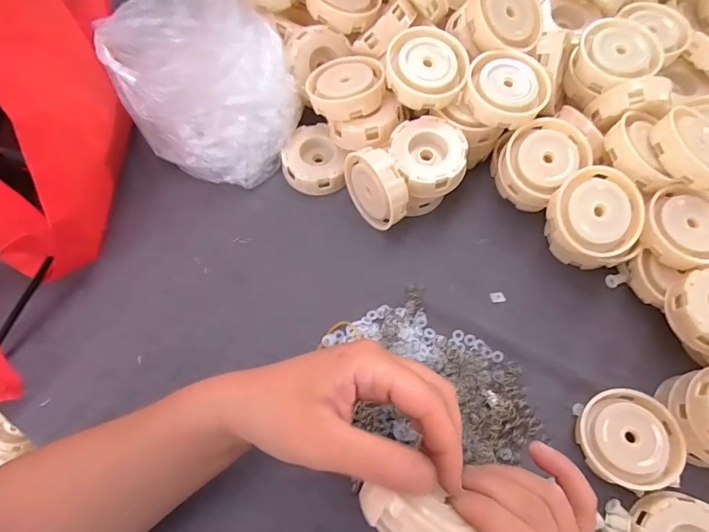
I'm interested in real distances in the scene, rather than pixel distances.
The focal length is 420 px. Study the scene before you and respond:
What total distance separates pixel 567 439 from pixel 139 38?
44.7 centimetres

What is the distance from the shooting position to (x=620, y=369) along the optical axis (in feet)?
1.086

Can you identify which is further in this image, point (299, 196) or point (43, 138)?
point (299, 196)

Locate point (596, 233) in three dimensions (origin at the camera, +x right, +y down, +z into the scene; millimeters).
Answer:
(184, -24, 313)

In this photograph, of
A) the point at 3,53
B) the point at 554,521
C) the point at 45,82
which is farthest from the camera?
the point at 45,82

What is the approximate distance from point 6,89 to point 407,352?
1.045 feet

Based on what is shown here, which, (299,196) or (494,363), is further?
(299,196)

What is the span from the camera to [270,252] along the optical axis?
0.378 meters

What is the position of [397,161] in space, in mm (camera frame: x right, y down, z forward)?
(36, -83, 343)

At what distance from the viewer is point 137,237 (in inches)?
14.95

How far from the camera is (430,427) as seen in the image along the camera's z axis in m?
0.184

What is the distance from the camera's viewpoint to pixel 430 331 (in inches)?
13.45

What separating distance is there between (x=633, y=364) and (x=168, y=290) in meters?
0.393

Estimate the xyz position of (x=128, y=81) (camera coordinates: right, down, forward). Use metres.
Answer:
(-0.160, -0.130, 0.315)

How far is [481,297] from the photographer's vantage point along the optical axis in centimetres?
35.6

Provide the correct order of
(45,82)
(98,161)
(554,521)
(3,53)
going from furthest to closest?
(98,161) > (45,82) > (3,53) > (554,521)

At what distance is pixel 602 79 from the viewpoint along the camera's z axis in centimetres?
35.8

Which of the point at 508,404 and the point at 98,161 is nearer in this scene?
the point at 508,404

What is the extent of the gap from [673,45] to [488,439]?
39.8 cm

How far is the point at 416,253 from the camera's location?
0.370 meters

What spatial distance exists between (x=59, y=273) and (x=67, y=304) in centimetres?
3.0

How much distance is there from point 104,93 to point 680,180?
465 mm

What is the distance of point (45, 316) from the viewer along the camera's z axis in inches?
13.89
